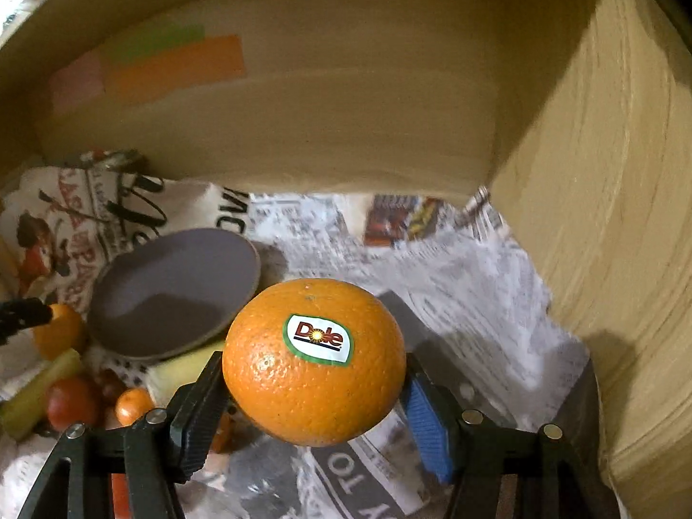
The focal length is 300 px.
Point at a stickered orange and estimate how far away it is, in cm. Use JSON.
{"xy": [313, 360], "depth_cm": 8.0}
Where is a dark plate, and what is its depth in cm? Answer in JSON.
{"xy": [164, 297], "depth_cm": 28.1}
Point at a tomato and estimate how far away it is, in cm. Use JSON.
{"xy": [134, 403], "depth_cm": 16.1}
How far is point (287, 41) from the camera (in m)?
0.258
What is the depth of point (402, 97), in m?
0.287
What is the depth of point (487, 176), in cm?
32.4
